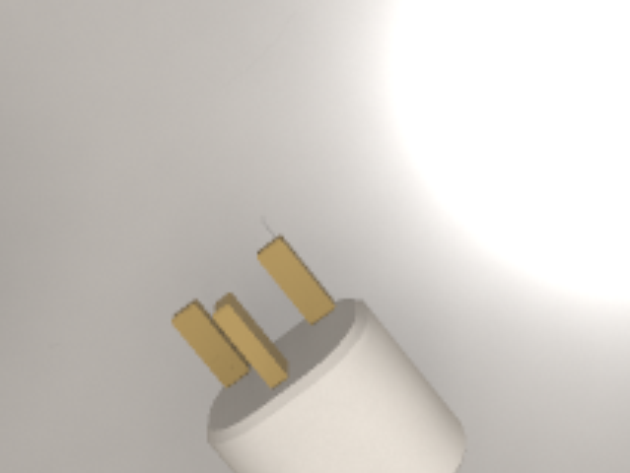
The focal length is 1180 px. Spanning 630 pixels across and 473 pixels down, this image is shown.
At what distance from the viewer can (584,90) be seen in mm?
240

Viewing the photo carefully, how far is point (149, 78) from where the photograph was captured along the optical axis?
0.779 ft

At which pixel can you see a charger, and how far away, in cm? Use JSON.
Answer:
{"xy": [323, 415], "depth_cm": 21.9}

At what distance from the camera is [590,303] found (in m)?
0.252

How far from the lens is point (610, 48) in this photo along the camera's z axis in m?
0.238

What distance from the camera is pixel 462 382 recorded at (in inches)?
10.06

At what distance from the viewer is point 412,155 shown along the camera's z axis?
9.56 inches

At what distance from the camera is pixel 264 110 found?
0.240 metres

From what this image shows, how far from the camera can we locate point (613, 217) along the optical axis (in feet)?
0.811
